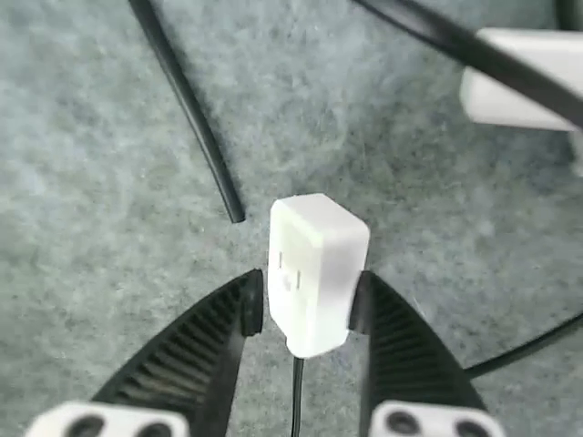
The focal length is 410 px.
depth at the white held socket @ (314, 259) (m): 0.112
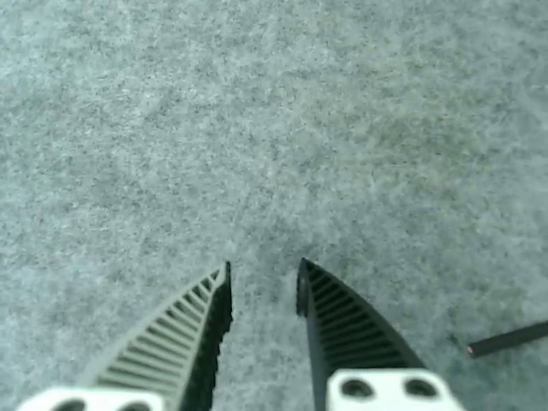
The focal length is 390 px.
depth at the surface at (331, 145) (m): 0.172
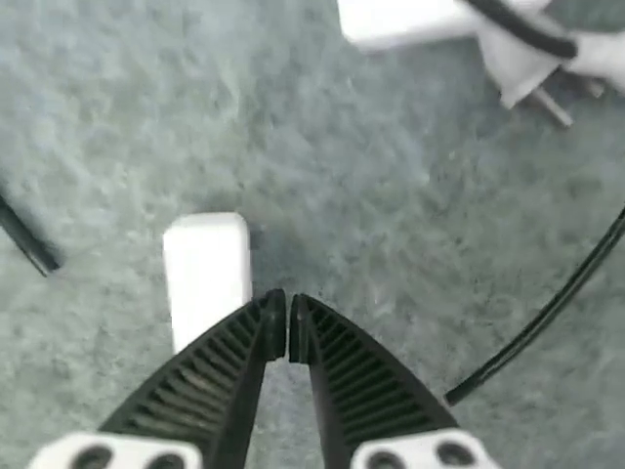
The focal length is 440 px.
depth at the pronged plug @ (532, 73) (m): 0.122
